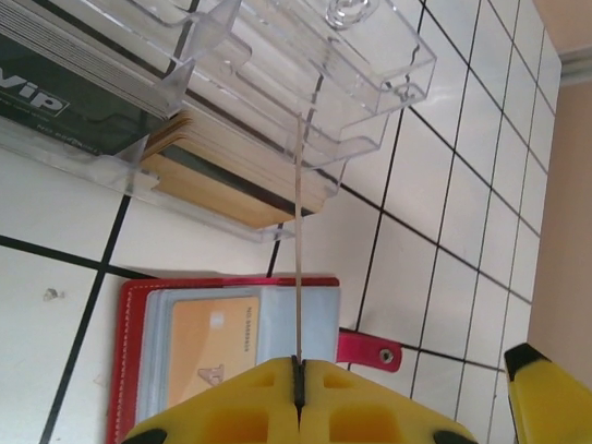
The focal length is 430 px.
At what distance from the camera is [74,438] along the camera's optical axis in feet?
0.62

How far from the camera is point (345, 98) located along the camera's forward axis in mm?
316

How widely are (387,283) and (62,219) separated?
0.828ft

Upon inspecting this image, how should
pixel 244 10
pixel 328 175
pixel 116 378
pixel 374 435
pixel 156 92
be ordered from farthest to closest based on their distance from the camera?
pixel 328 175, pixel 244 10, pixel 116 378, pixel 156 92, pixel 374 435

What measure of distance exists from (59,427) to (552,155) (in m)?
0.77

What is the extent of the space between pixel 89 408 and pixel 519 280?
546 millimetres

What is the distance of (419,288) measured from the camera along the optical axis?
0.39 meters

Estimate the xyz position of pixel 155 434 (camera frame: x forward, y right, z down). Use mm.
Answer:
(61, -20, 31)

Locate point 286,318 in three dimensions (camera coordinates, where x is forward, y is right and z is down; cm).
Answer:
(26.3, -0.6, 5.8)

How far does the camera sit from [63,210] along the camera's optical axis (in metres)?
0.19

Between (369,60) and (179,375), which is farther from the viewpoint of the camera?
(369,60)

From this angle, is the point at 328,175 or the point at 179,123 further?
the point at 328,175

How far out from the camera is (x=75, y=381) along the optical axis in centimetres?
18.9

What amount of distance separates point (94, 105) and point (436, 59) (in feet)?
1.09

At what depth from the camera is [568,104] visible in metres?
0.72

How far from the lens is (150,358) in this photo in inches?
7.99

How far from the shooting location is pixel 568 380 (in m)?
0.16

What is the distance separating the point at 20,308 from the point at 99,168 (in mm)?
68

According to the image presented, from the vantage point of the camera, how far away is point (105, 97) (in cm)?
14.8

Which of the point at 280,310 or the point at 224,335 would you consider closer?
the point at 224,335

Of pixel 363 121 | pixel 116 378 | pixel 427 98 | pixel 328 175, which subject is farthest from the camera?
pixel 427 98

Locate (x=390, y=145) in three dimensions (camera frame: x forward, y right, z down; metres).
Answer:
(0.359, 0.079, -0.063)

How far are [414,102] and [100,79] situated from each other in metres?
0.28
